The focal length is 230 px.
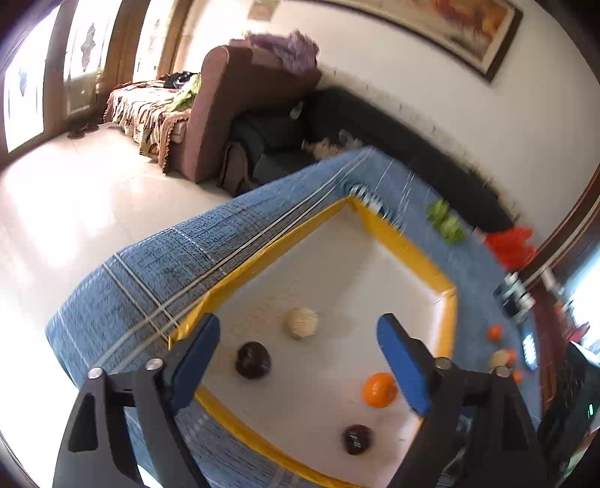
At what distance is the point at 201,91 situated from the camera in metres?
0.93

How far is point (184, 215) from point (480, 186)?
195.6cm

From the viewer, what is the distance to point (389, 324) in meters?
0.10

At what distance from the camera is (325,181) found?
0.41m

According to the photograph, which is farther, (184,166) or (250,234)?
(184,166)

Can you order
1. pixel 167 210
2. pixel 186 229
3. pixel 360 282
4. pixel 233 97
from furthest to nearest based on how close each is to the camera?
pixel 167 210
pixel 233 97
pixel 360 282
pixel 186 229

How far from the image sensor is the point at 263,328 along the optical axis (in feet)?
0.64

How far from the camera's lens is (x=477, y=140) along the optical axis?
46.14 inches

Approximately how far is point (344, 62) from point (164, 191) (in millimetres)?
1647

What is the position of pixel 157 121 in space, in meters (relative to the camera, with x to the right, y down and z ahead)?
(-0.957, -0.883, 1.162)

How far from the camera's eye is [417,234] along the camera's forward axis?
43.5 cm

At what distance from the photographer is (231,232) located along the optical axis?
0.24 metres

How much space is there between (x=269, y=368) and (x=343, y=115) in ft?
5.38

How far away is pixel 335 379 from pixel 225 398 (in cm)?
10.1

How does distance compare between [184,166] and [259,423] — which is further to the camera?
[184,166]

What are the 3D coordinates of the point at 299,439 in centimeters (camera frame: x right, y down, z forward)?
(0.0, 15.0, 14.0)

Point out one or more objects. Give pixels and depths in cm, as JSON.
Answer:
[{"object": "blue plaid cloth", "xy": [158, 270], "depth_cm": 18.0}]

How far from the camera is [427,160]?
1.28 metres
